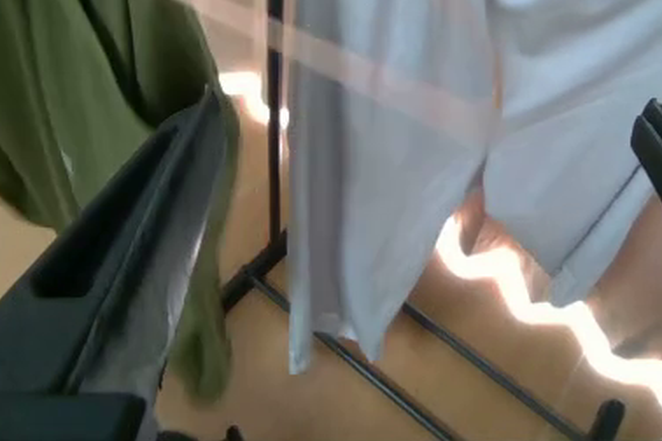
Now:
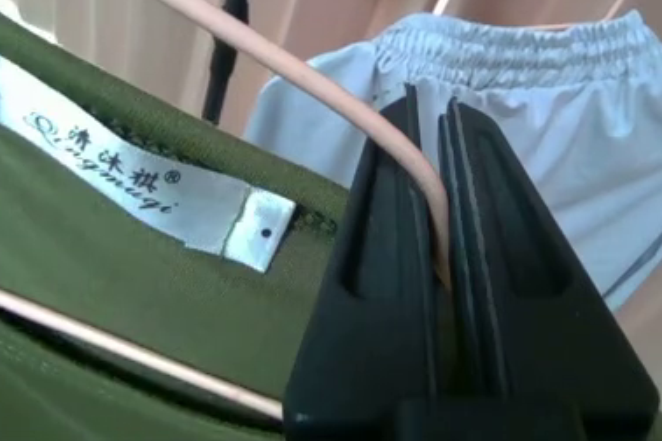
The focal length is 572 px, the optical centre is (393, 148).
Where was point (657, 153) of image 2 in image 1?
out of view
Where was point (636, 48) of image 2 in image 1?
out of view
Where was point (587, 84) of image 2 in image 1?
out of view
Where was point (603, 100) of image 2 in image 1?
out of view
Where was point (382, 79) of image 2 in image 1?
out of view
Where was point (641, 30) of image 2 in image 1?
out of view
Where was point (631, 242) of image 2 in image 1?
out of view
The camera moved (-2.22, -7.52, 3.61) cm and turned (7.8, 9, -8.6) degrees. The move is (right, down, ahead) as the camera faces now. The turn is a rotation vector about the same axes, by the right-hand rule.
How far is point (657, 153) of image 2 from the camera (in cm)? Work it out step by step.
Same point in image 1: out of view, so can't triangulate
Estimated depth ~ 46.2 cm
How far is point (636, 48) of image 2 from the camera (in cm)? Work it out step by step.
Same point in image 1: out of view, so can't triangulate
Estimated depth ~ 38.4 cm
